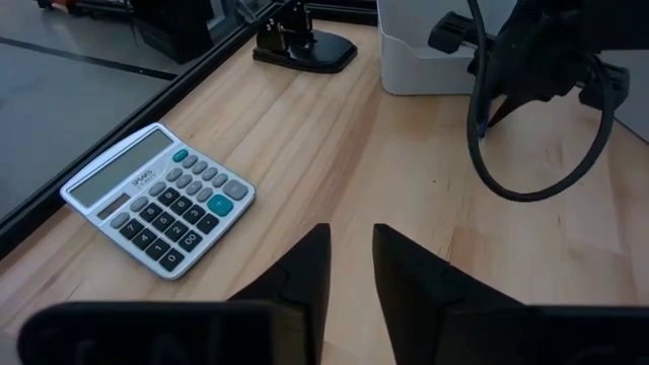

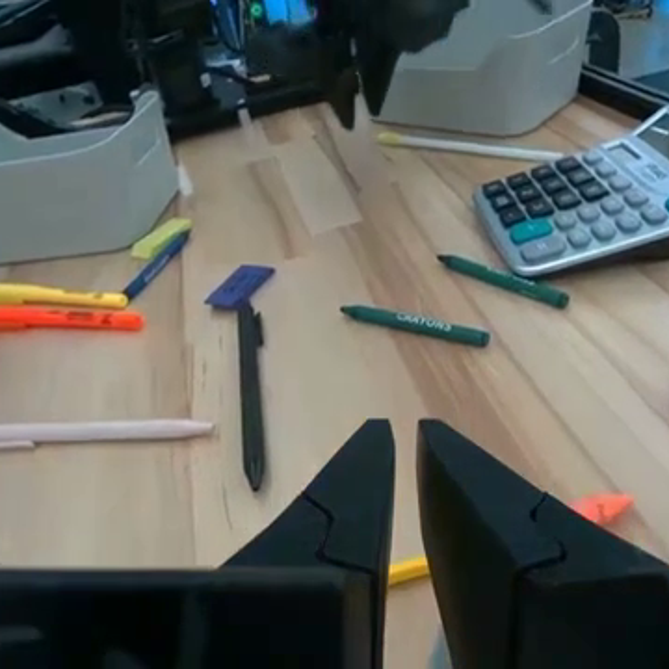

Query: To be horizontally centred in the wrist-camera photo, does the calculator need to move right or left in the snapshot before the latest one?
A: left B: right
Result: B: right
